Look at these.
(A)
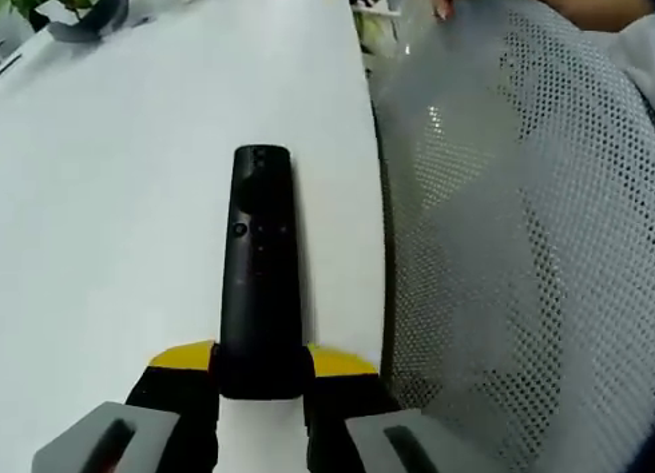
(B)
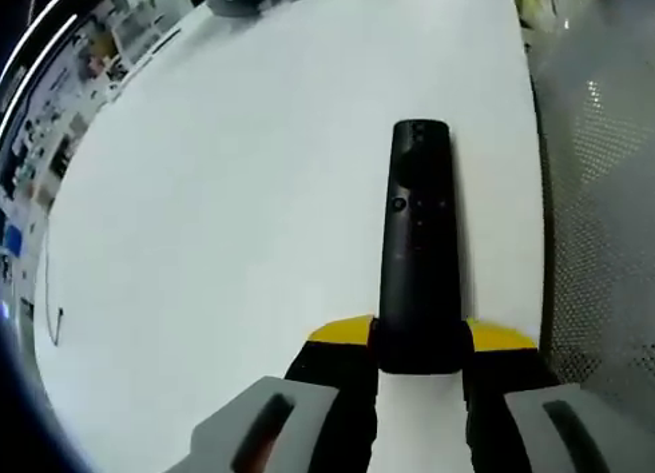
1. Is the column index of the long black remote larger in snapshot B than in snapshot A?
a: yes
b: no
a
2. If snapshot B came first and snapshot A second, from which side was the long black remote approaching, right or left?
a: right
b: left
a
